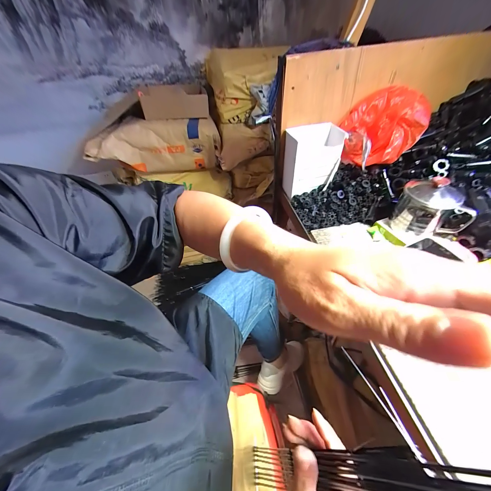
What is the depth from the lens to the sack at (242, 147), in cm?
88.6
